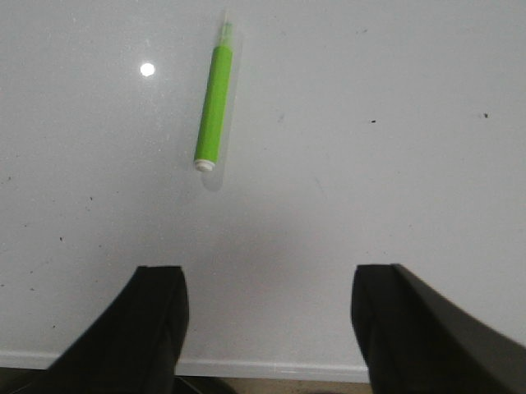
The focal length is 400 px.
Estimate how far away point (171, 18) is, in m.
0.324
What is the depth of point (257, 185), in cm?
29.0
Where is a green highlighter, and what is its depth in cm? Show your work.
Position in the image: (209, 139)
Edge pixels: (206, 94), (226, 97)
Apparent span = √((226 − 206)² + (97 − 94)²) = 20 px
Actual span ≈ 1.5 cm
Depth = focal length × actual span / apparent span = 400 × 1.5 / 20 = 30.0 cm
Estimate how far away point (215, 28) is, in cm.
32.3
